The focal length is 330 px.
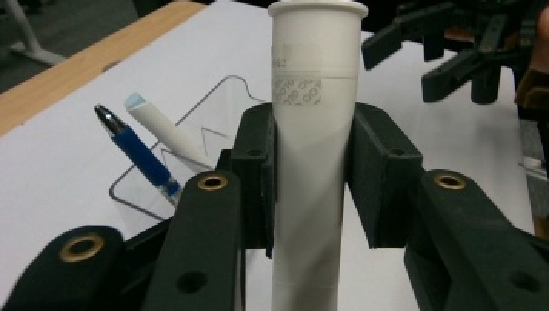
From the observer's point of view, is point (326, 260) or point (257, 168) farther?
point (326, 260)

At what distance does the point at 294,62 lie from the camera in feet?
0.317

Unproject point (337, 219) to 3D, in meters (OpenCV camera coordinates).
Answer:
(0.020, 0.020, 0.106)

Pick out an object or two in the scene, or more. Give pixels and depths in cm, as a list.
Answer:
- white tube [311,153]: 10.0 cm

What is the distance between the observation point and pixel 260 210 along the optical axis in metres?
0.085

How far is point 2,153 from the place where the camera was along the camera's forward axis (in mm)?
328

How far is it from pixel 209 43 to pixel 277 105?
1.405 feet

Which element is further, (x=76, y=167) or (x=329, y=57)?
(x=76, y=167)

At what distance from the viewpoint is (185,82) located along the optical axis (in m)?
0.423

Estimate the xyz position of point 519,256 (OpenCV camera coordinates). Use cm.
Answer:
(4.1, 1.7, 5.4)

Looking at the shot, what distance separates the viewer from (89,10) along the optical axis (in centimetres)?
197.4

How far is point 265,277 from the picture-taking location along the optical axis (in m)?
0.252

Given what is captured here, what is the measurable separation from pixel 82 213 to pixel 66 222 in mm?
13

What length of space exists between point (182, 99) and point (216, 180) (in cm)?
34.3

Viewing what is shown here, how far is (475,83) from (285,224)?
0.959ft

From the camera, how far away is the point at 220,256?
5.6 centimetres

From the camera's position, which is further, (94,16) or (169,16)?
(94,16)

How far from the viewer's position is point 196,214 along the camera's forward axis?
0.217 ft
